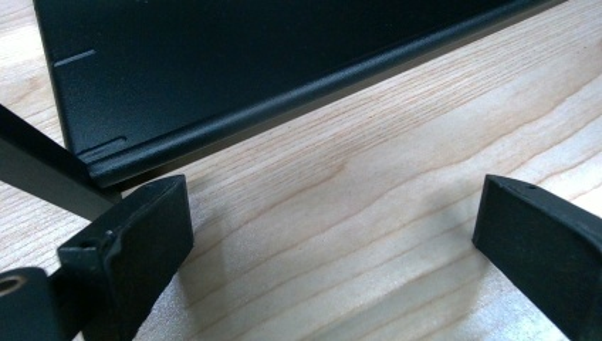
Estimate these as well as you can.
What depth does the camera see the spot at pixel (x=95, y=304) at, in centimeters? Approximately 5.8 cm.
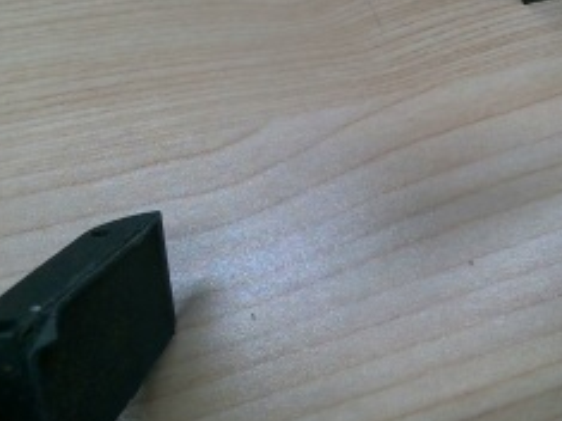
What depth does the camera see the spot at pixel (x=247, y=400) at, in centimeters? Approximately 12.2 cm.
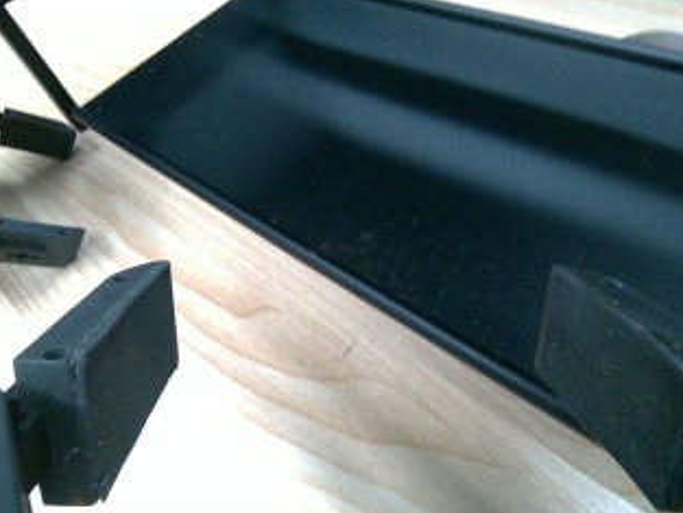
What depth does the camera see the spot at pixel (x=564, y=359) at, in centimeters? Approximately 9.4 cm.
